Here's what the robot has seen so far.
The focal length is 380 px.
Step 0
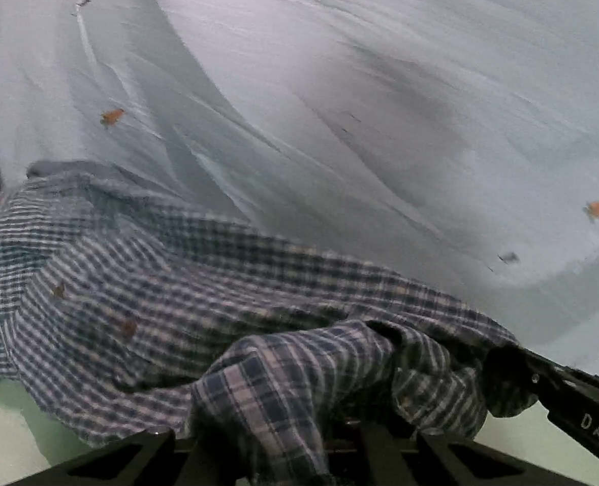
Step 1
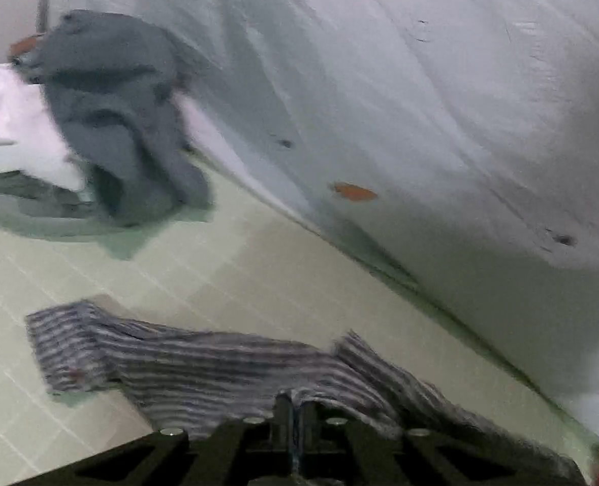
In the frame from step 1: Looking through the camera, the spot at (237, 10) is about 435 mm away.
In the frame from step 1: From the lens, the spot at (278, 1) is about 401 mm away.
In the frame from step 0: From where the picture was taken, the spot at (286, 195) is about 534 mm away.
